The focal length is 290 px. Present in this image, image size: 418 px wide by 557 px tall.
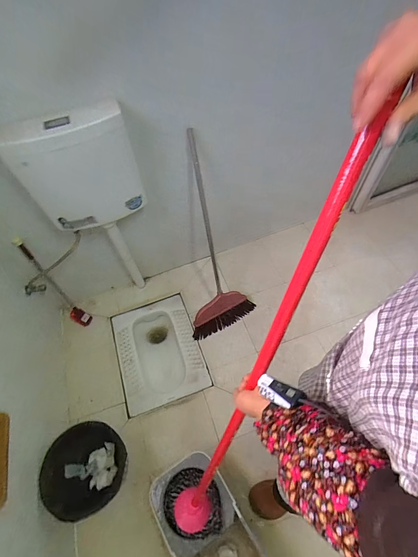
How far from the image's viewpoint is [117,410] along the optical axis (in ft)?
4.168

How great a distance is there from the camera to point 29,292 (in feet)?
4.255

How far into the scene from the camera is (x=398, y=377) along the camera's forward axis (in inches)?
8.46

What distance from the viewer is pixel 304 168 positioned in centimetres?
140.2

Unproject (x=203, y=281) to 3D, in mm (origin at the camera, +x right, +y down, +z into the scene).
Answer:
(-32, 15, 1602)

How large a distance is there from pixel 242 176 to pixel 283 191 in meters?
0.282

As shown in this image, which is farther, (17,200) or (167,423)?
(167,423)

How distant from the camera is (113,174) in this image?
1.005 meters

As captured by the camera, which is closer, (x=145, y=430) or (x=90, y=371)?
(x=145, y=430)

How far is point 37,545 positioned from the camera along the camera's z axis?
91.6cm

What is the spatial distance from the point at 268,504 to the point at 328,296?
922 mm

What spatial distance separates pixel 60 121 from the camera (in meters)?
0.826

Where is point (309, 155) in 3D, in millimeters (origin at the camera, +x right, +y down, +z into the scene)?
(460, -566, 1313)

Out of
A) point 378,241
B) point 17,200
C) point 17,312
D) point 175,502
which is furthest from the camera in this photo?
point 378,241

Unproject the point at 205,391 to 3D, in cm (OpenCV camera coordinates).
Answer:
(-1.8, 50.2, 127.4)

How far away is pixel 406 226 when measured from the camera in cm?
171.5

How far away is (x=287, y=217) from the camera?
5.598 ft

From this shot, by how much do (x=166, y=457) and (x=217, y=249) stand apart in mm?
1067

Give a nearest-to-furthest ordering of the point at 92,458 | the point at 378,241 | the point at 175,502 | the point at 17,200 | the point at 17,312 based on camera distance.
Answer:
the point at 175,502 < the point at 17,200 < the point at 92,458 < the point at 17,312 < the point at 378,241

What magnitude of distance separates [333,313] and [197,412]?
0.803m

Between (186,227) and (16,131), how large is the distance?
2.492ft

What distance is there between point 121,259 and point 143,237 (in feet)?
0.536

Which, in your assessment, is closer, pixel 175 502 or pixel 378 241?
pixel 175 502
